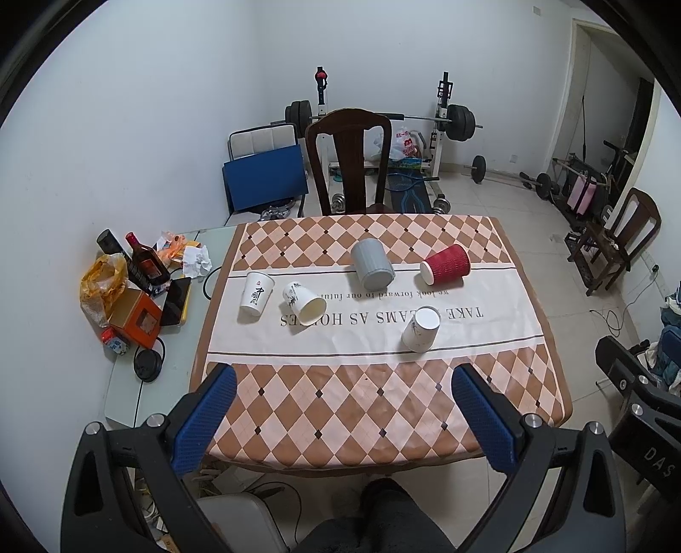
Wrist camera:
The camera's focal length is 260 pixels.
<question>Can you estimate how wide the red cup at [445, 269] actually is in centimeters?</question>
<answer>8.6 cm or so.</answer>
<question>Is the white cup at [419, 329] or the red cup at [445, 269] the nearer one?</question>
<answer>The white cup is closer.</answer>
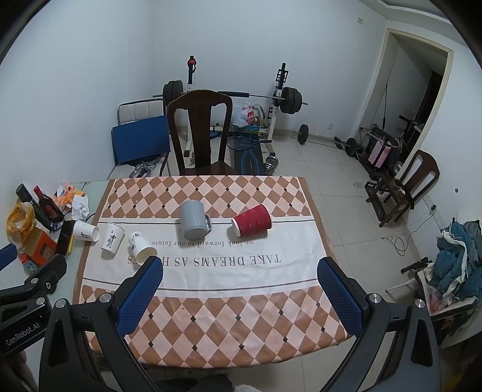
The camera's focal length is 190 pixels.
<question>Can you estimate how wide the red ribbed paper cup at [252, 224] actually is in centimeters?</question>
<answer>8.4 cm or so.</answer>
<question>Is the red ribbed paper cup at [252, 224] or the white cup at [142, 248] the nearer one?</question>
<answer>The white cup is closer.</answer>
